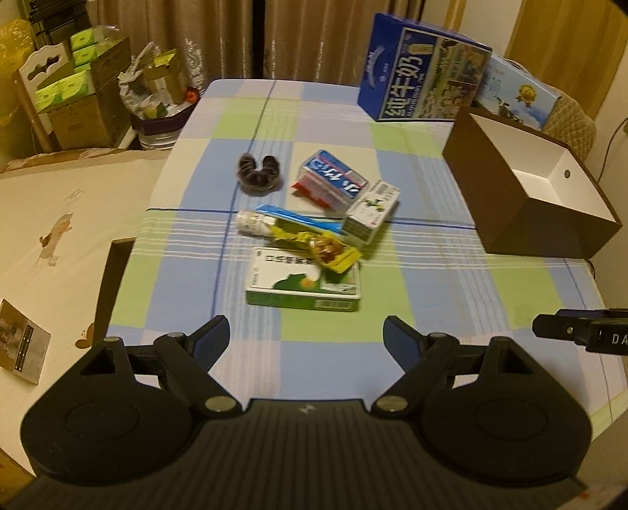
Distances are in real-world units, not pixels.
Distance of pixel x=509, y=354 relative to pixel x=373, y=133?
approx. 52.4 centimetres
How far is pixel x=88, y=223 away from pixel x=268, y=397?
approx. 76.3 centimetres
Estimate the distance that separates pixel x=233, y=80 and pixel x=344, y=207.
approx. 51.1 centimetres
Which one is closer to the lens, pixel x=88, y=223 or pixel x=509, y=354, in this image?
pixel x=509, y=354
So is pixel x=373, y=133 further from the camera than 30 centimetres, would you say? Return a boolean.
true
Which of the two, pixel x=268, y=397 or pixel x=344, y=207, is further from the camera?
pixel x=344, y=207
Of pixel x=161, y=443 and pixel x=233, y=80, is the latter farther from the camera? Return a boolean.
true
